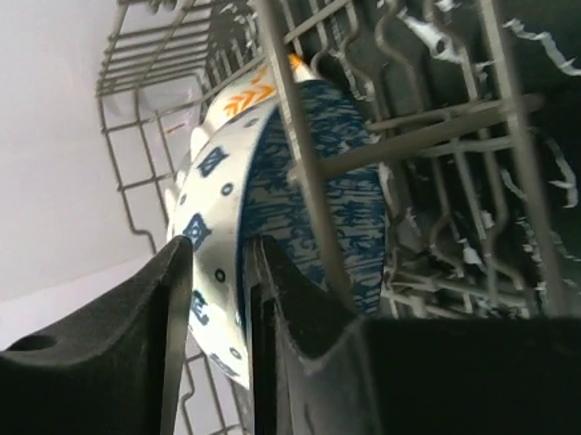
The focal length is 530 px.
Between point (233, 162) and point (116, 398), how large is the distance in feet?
0.322

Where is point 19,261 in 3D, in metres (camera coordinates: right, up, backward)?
(-0.375, -0.061, -0.699)

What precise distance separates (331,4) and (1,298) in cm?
75.7

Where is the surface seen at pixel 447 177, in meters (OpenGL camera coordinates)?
(0.061, 0.016, -0.209)

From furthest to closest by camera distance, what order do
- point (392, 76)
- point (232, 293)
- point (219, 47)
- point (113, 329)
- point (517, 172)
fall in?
point (219, 47) → point (392, 76) → point (517, 172) → point (232, 293) → point (113, 329)

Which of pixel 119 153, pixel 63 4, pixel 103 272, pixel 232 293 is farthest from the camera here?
pixel 103 272

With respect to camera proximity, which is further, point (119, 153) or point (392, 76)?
point (119, 153)

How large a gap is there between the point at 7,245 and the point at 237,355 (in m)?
0.598

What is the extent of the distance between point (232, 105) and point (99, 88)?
0.695ft

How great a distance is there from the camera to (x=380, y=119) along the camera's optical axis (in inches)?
9.09

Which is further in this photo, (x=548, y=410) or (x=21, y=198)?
(x=21, y=198)

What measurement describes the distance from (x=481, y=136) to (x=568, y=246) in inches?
1.78

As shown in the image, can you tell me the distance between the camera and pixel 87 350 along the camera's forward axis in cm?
7.2

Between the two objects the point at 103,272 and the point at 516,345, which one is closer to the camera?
the point at 516,345

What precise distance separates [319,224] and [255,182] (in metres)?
0.042

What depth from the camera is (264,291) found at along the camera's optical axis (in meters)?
0.112

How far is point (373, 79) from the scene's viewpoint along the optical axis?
22.8cm

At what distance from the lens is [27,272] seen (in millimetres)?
741

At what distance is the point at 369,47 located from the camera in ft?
0.737

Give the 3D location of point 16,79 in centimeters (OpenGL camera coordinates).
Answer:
(-22.0, 11.1, -39.8)

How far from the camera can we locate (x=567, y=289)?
0.576 feet

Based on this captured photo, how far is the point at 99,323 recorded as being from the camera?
8.6 centimetres

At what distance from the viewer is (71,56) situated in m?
0.399
